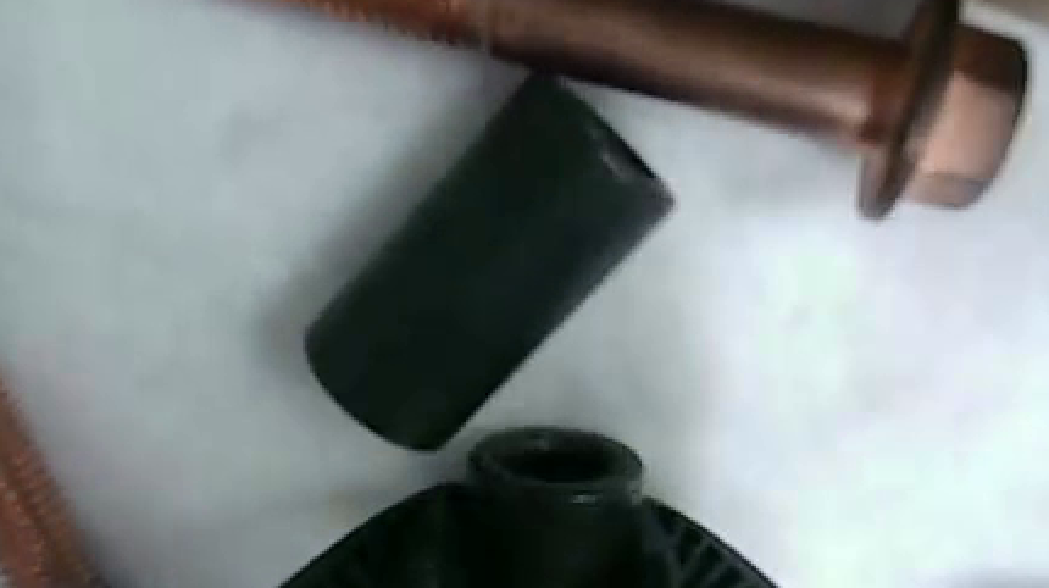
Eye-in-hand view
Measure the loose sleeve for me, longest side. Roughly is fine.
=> 36 millimetres
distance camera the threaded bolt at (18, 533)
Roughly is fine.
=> 115 millimetres
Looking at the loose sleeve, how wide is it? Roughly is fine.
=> 17 millimetres
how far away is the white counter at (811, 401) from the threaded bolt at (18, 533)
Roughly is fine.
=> 83 millimetres
